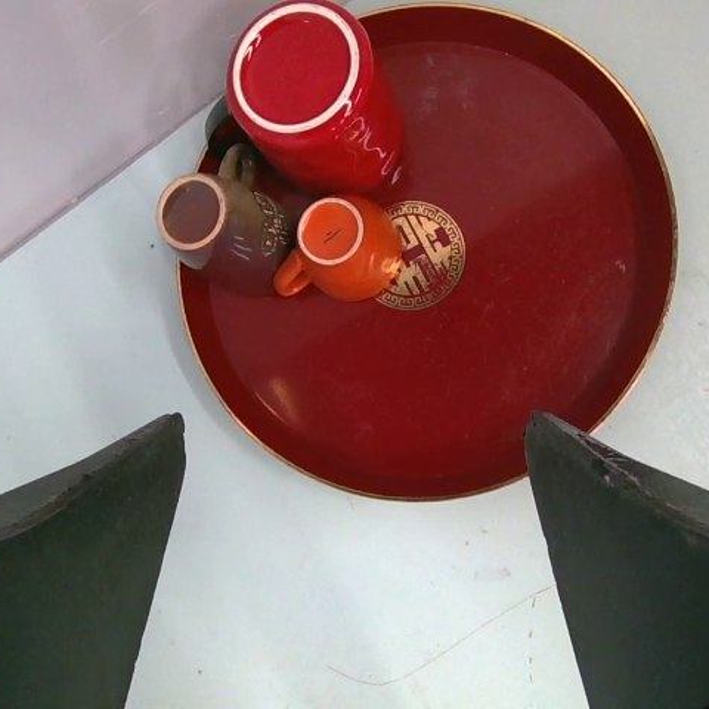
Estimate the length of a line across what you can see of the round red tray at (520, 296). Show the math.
True span ≈ 29.5 cm
Edges: (301, 469), (596, 67)
Span in the image = √((596 - 301)² + (469 - 67)²) = 499 px
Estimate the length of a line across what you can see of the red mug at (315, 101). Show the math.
True span ≈ 7.9 cm
Edges: (244, 130), (382, 74)
Span in the image = √((382 - 244)² + (130 - 74)²) = 149 px
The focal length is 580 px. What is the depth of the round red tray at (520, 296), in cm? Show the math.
Distance from the camera = focal length × true span / span in the image = 580 × 29.5 / 499 = 34.3 cm
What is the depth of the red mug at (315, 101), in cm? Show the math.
Distance from the camera = focal length × true span / span in the image = 580 × 7.9 / 149 = 30.8 cm
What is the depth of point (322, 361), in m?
0.381
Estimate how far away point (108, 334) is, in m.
0.420
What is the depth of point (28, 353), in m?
0.434
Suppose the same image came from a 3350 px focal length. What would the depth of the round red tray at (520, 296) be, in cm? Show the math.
Distance from the camera = focal length × true span / span in the image = 3350 × 29.5 / 499 = 198.0 cm
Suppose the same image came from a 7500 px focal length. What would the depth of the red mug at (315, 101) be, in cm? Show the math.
Distance from the camera = focal length × true span / span in the image = 7500 × 7.9 / 149 = 397.7 cm
